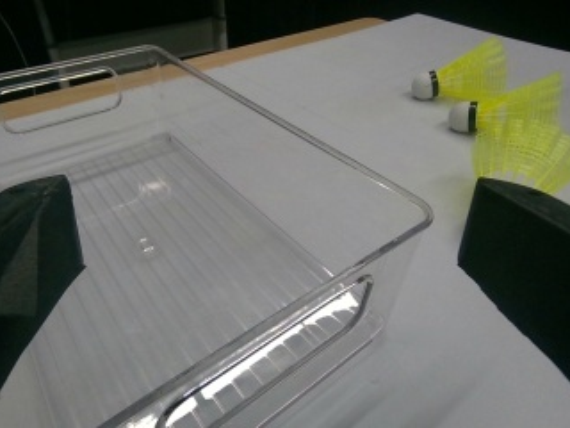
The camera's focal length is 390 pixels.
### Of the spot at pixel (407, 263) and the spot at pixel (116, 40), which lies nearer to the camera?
Between the spot at pixel (116, 40) and the spot at pixel (407, 263), the nearer to the camera turns out to be the spot at pixel (407, 263).

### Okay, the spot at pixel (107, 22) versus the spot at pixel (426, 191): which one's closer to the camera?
When the spot at pixel (107, 22) and the spot at pixel (426, 191) are compared by distance to the camera, the closer is the spot at pixel (426, 191).

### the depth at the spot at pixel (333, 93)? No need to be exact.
The distance between the camera and the spot at pixel (333, 93) comes out to 43 centimetres.

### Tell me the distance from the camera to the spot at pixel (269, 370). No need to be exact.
Measured from the camera, the spot at pixel (269, 370) is 18 centimetres away.

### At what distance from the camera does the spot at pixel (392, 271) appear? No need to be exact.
The depth of the spot at pixel (392, 271) is 16 centimetres.

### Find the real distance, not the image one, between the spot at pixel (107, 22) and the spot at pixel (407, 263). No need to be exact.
Measured in 3D, the distance from the spot at pixel (107, 22) to the spot at pixel (407, 263) is 165 centimetres.

